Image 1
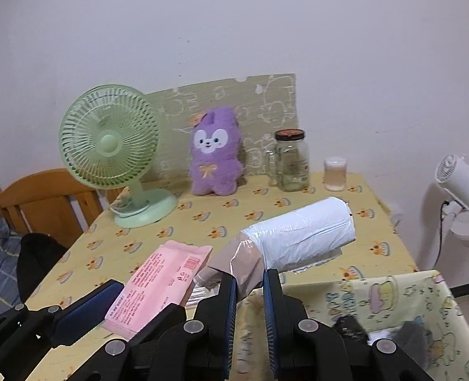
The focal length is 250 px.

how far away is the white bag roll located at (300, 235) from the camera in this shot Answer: approximately 4.9 inches
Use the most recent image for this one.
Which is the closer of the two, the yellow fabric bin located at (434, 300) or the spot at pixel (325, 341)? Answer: the spot at pixel (325, 341)
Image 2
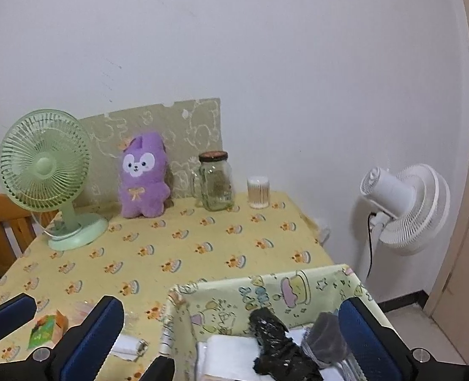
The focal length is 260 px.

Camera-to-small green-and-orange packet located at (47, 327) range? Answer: approximately 9.9 inches
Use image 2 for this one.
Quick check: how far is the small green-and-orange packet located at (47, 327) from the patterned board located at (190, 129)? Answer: approximately 23.5 inches
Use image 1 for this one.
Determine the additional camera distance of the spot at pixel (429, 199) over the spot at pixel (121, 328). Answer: approximately 22.0 inches
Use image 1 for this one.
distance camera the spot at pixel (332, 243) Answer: approximately 5.0 inches
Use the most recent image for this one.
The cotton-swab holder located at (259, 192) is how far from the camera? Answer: approximately 25.8 inches
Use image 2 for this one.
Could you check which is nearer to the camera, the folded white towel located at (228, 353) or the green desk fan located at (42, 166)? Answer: the folded white towel
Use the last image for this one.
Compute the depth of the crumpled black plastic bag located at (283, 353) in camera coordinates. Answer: approximately 8.1 inches
